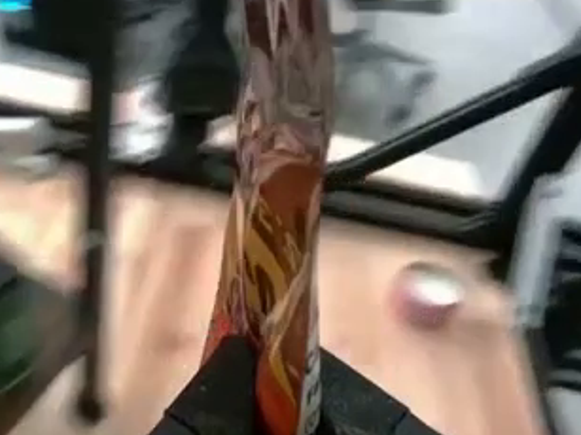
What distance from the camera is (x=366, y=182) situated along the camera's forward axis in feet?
2.391

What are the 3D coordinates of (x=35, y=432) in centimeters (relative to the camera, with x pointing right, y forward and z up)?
(-18.7, 41.9, -15.8)

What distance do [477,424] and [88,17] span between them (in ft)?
1.473

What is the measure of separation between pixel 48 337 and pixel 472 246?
0.501 metres

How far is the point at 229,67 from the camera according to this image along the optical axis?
598 millimetres

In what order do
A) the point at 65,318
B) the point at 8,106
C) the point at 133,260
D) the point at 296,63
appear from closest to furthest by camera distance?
the point at 296,63 < the point at 65,318 < the point at 133,260 < the point at 8,106

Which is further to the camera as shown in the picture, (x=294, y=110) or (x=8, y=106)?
(x=8, y=106)

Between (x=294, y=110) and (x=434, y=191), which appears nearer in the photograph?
(x=294, y=110)

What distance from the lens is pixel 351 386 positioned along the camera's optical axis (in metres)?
0.082

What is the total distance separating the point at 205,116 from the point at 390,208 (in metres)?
0.234

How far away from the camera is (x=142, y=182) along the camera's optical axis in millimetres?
677

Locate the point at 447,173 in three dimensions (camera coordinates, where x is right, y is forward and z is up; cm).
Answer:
(17.9, 75.1, 5.0)

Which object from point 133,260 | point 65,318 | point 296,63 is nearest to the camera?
point 296,63

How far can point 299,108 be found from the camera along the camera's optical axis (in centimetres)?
8.2

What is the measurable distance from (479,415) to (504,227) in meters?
0.229

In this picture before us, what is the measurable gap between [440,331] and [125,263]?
0.309 metres

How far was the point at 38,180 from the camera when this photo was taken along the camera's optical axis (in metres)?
0.635

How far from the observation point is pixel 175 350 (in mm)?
512

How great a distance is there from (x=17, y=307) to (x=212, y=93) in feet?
1.198

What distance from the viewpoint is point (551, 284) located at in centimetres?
73.3

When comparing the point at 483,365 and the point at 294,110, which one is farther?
the point at 483,365

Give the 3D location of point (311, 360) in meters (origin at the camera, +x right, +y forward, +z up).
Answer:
(0.002, 0.078, -0.018)

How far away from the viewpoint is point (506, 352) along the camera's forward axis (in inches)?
23.97
